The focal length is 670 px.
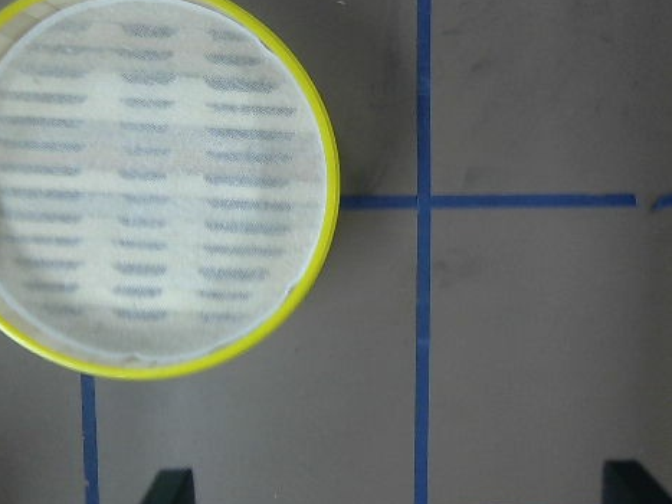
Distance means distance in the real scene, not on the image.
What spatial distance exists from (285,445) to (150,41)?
30.1 cm

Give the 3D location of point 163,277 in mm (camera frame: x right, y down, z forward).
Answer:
(-102, 15, 395)

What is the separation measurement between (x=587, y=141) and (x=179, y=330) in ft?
1.018

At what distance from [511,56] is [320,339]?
24.5 centimetres

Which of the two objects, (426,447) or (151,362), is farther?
(426,447)

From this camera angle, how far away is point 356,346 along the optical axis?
1.614 feet

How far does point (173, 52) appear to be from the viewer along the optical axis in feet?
1.223

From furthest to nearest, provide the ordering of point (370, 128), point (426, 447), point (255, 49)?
point (426, 447), point (370, 128), point (255, 49)

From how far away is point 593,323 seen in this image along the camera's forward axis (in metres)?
0.490

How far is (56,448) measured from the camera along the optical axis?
50.2cm

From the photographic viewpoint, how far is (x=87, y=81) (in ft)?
1.235

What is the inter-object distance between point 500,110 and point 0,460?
0.448 m

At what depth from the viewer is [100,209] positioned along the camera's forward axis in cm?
39.0

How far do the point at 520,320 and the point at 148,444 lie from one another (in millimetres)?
290

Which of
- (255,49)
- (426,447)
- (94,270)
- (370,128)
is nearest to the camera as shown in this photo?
(255,49)

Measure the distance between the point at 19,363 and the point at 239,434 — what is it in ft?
0.554

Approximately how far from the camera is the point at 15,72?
366 millimetres

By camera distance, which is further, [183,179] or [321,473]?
[321,473]

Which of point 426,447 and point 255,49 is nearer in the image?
point 255,49

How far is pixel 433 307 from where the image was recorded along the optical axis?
48.8 centimetres

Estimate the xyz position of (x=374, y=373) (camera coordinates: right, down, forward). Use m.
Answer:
(0.029, 0.090, 0.495)

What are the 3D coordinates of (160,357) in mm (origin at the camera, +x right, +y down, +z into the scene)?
(-105, 63, 401)

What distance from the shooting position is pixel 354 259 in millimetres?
483
